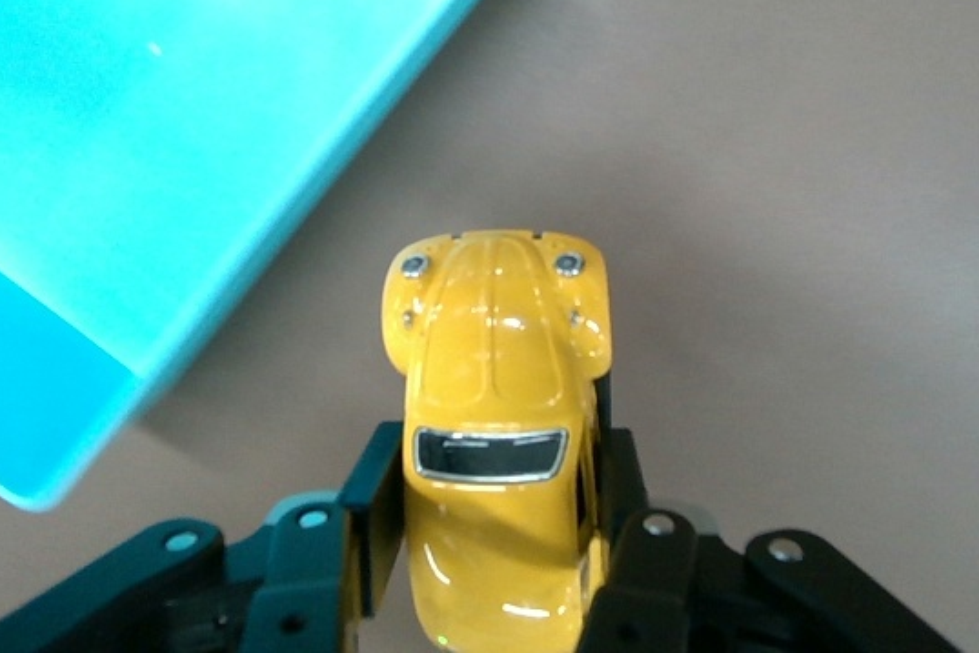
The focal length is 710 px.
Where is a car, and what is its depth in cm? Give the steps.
Location: (495, 452)
Edges: (403, 442), (601, 442)
Apparent span = 601 - 403 = 198 px
Physical span ≈ 4.0 cm
Depth = focal length · physical span / apparent span = 710 · 4.0 / 198 = 14.3 cm
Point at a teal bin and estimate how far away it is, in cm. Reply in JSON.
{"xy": [324, 162], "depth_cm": 28.7}
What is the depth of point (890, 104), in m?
0.363
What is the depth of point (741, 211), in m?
0.373
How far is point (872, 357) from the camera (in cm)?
38.6
